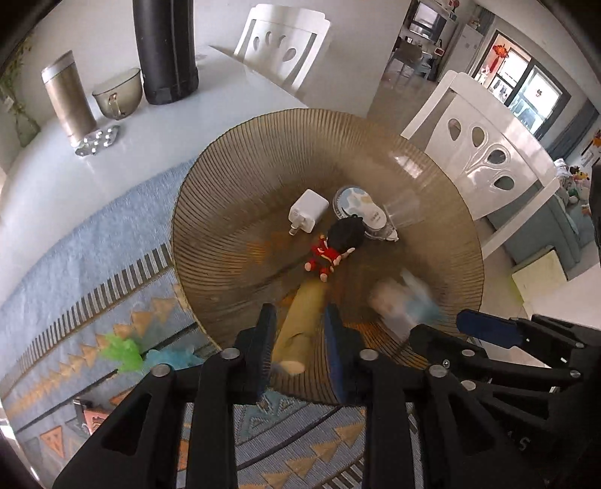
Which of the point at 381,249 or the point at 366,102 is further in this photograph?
the point at 366,102

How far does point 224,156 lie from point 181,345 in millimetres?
165

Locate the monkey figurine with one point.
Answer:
(402, 301)

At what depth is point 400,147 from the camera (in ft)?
0.72

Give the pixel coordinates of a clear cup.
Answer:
[404, 213]

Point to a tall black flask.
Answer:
(165,49)

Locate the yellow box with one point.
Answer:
[301, 324]

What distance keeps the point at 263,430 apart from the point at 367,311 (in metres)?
0.14

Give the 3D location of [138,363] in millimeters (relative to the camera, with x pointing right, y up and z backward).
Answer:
(-133, -93, -142)

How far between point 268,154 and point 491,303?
1653mm

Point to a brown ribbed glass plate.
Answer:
(233,181)

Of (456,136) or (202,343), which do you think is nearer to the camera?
(202,343)

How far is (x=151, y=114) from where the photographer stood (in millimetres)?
296

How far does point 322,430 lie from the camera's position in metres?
0.15

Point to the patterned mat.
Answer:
(94, 245)

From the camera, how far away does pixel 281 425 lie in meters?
0.15

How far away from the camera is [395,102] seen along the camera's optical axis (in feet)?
6.86

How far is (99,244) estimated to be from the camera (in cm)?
18.7

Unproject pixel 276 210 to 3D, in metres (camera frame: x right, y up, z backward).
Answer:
(-0.022, 0.042, -0.233)

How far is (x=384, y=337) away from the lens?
7.04 inches

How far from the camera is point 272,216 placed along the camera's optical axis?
230 mm

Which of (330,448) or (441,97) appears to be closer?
(330,448)

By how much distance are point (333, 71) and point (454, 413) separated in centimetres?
136.1
